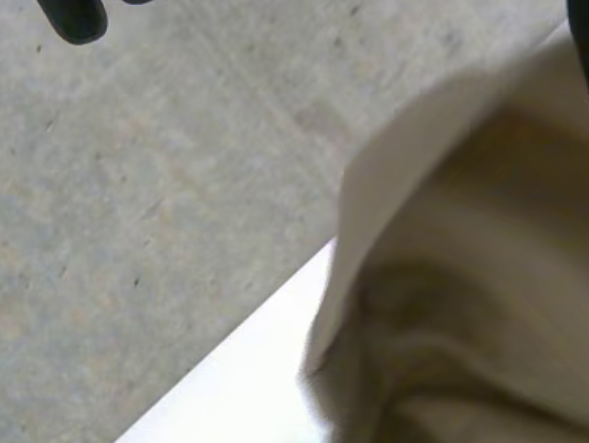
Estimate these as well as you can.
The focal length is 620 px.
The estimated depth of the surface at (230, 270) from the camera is 0.62 meters.
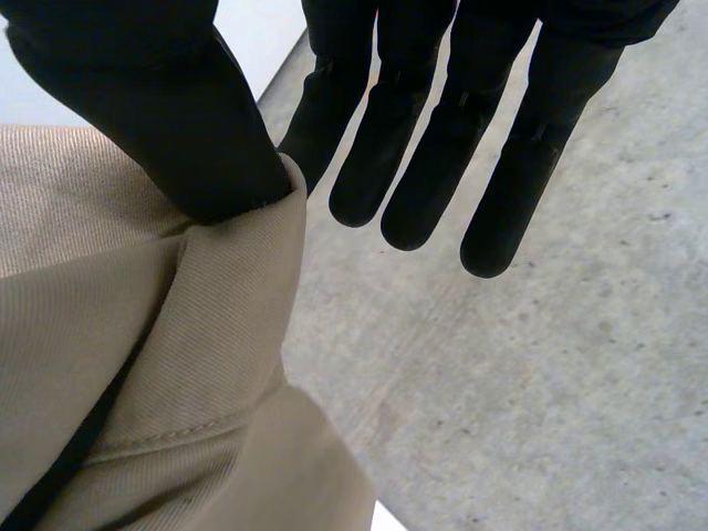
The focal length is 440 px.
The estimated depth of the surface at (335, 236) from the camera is 0.79 meters.
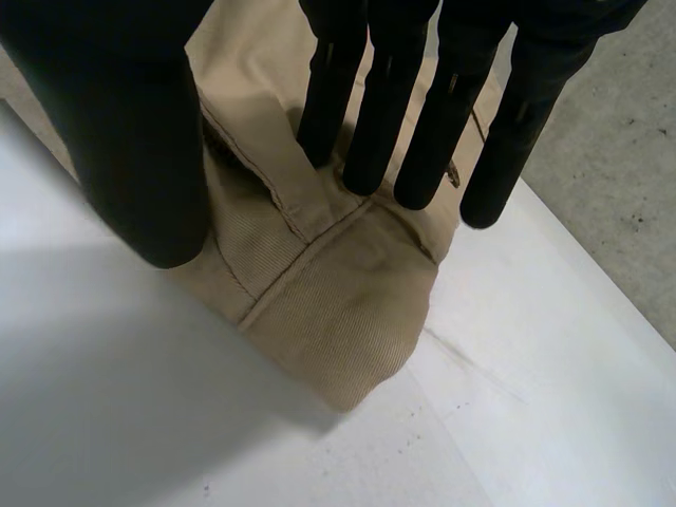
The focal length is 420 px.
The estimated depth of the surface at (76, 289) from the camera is 0.22 meters.
